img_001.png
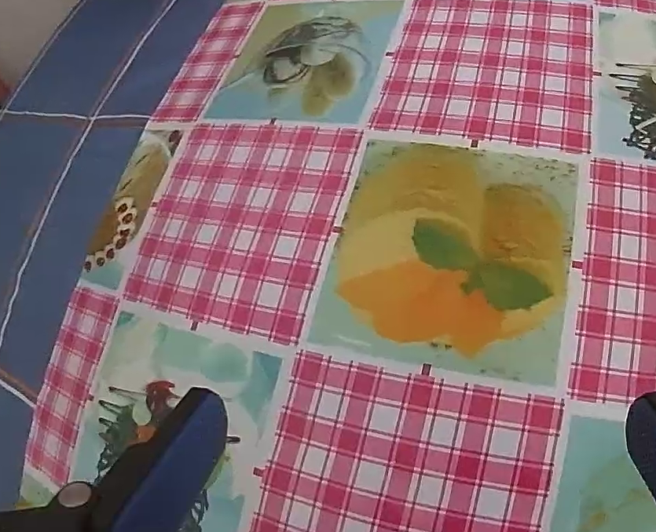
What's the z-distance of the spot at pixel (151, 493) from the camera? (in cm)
Along the camera's viewing axis, the spot at pixel (151, 493) is 7.5 centimetres out.
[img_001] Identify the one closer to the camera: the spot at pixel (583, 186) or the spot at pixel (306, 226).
Out of the spot at pixel (583, 186) and the spot at pixel (306, 226), closest to the camera is the spot at pixel (583, 186).
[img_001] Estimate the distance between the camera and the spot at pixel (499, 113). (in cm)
The estimated depth of the spot at pixel (499, 113) from the camera is 23.3 centimetres.
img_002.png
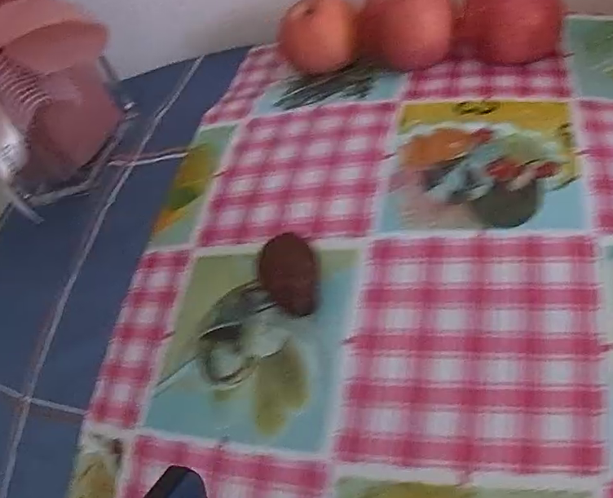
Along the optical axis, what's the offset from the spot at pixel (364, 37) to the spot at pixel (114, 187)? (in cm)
With the spot at pixel (364, 37) set to zero depth, the spot at pixel (114, 187) sits at 5.7 centimetres.
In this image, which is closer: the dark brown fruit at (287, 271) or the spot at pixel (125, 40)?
In the depth comparison of the dark brown fruit at (287, 271) and the spot at pixel (125, 40), the closer one is the dark brown fruit at (287, 271).
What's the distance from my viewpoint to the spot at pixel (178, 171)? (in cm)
Measured from the camera, the spot at pixel (178, 171) is 37.7 centimetres away.
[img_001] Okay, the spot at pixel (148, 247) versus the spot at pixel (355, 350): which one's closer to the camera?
Comparing the spot at pixel (148, 247) with the spot at pixel (355, 350), the nearer to the camera is the spot at pixel (355, 350).
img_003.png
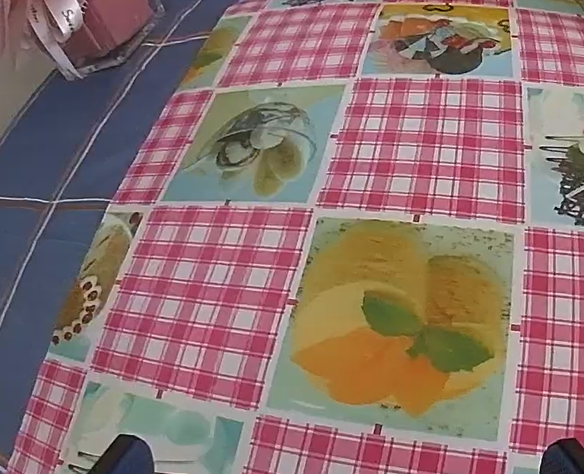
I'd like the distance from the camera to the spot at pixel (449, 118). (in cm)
The spot at pixel (449, 118) appears at a camera distance of 28.6 centimetres.
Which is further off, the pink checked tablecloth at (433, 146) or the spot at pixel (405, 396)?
In this photo, of the pink checked tablecloth at (433, 146) and the spot at pixel (405, 396), the more distant one is the pink checked tablecloth at (433, 146).
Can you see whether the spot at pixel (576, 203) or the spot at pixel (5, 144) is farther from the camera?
Comparing the spot at pixel (5, 144) and the spot at pixel (576, 203), the more distant object is the spot at pixel (5, 144).
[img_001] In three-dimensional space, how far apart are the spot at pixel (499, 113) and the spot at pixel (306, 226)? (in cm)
The spot at pixel (306, 226) lies at a distance from the spot at pixel (499, 113) of about 11.7 centimetres.
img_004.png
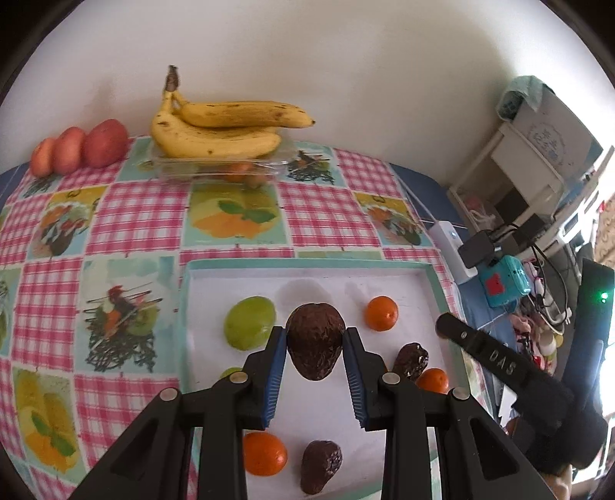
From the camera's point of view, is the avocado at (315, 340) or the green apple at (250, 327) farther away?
Of the green apple at (250, 327) and the avocado at (315, 340), the one farther from the camera is the green apple.
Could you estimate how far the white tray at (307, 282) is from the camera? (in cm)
Relative to the camera, the white tray at (307, 282) sits at a depth of 23.8 centimetres.
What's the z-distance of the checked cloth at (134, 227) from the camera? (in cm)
The checked cloth at (134, 227) sits 19.8 centimetres from the camera.
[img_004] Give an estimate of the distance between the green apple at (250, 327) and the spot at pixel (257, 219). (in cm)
A string stretched from the green apple at (250, 327) to the spot at pixel (257, 219) would measure 13.5 centimetres.
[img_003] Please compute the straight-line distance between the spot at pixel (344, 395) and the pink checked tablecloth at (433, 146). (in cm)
The real-world distance between the spot at pixel (344, 395) and the pink checked tablecloth at (433, 146) is approximately 16.1 centimetres.
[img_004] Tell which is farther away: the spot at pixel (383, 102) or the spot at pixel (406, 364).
Of the spot at pixel (383, 102) and the spot at pixel (406, 364), the more distant from the viewpoint is the spot at pixel (383, 102).
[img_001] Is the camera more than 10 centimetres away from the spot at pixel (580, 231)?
Yes
